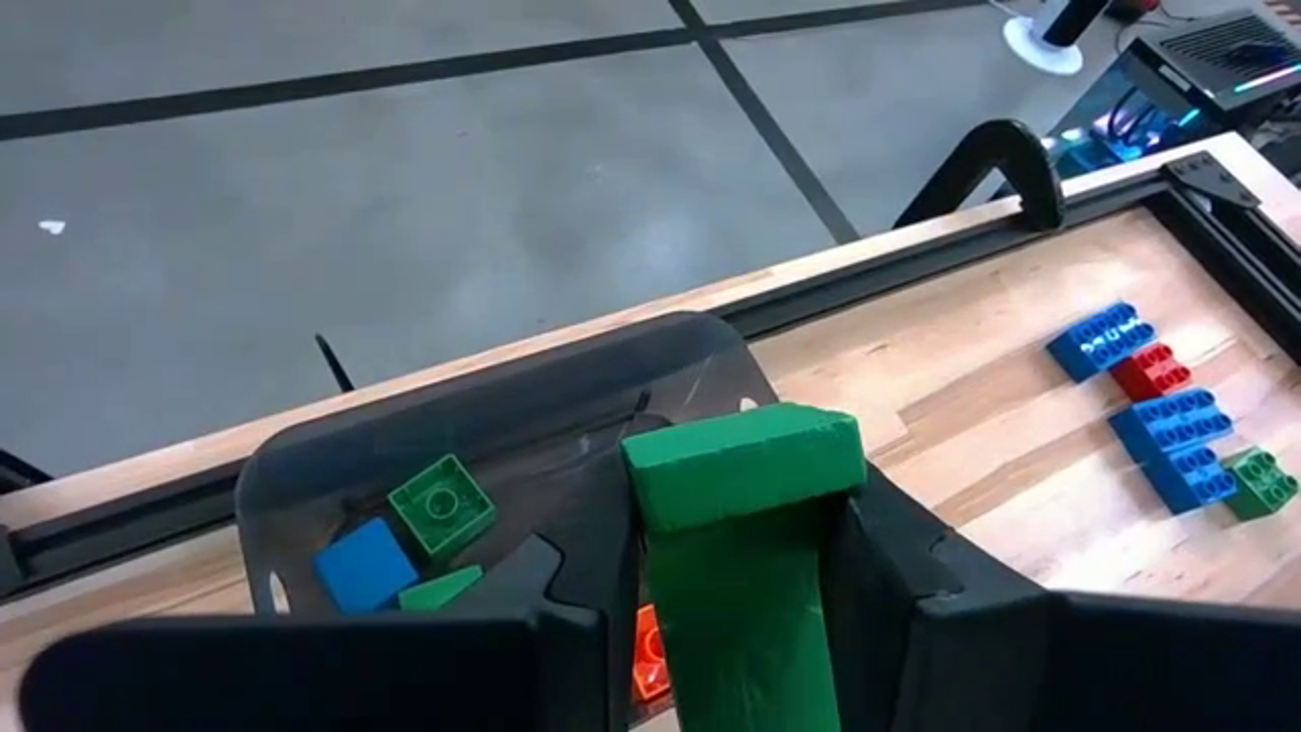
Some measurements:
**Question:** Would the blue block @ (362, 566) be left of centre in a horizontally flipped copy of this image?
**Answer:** No

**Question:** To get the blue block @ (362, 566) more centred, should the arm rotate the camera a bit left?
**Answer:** Yes

